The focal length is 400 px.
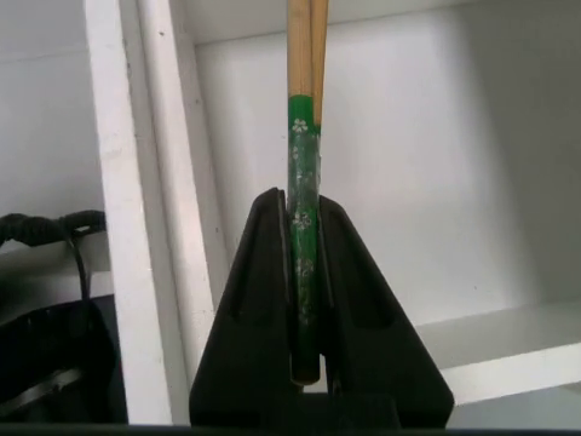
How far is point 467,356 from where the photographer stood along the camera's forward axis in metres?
0.224

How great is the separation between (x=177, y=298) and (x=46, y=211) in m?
0.670

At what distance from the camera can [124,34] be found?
0.637 ft

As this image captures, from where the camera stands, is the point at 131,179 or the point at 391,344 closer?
the point at 391,344

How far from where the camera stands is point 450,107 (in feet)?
1.276

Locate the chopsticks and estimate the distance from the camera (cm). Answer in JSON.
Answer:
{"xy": [303, 73], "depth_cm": 11.3}

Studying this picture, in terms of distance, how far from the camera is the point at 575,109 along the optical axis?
0.396m

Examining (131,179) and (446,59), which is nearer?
(131,179)

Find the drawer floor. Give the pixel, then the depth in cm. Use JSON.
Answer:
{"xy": [462, 170], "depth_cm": 37.7}

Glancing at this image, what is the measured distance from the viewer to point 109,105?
0.603 ft

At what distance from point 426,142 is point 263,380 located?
35.1cm

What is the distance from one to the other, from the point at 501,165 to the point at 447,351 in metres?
0.213

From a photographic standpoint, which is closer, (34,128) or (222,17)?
(222,17)

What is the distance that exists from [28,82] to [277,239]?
89.5 centimetres

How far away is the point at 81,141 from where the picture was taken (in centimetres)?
75.1

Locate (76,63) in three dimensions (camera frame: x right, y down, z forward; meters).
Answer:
(-0.435, -0.314, 0.779)

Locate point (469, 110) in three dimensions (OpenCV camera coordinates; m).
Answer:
(0.170, -0.103, 0.389)

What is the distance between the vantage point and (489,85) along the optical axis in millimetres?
396

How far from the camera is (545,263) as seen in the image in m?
0.365
